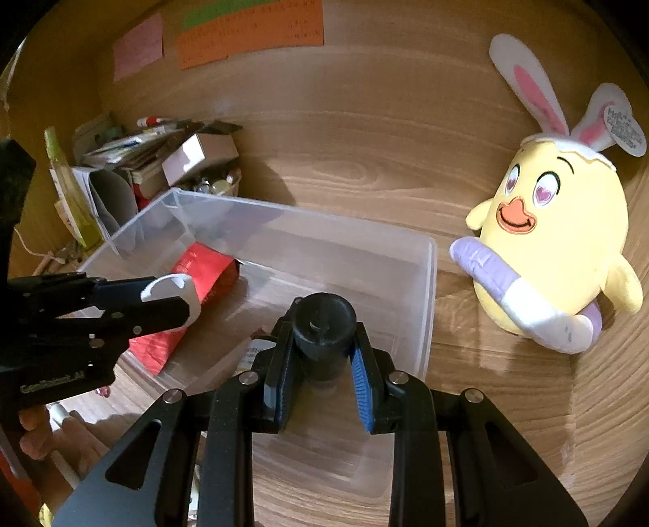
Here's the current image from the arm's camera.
Query: which is nearer, the surface at (455, 363) or the surface at (419, 156)
Reply in plain English.
Result: The surface at (455, 363), it seems.
Query: Quick one: depth of the surface at (392, 187), in centimetres? Roughly is fine. Reply in plain English.
Result: 27 cm or so.
Query: Depth to the surface at (455, 372), please. Measure in centimetres. Roughly is fine. Reply in plain English.
Result: About 17 cm from the camera.
Query: Estimate the distance that separates the surface at (455, 363) and the surface at (284, 367). Measure in centimetres. Roughly is fine. Reply in plain English.
Result: Best guess: 15 cm.
Query: I want to know how far the surface at (419, 156) is from the surface at (467, 207). Measure in centimetres. Roughly is fine. Reply in plain English.
Result: Around 8 cm.
Query: Is the distance from the camera to the surface at (284, 367) greater than the distance to the surface at (453, 323)?
Result: no
Query: At what distance from the camera does the surface at (467, 207) appear, in centimetres? Roughly is fine. Reply in plain English.
Result: I'd estimate 25 cm.
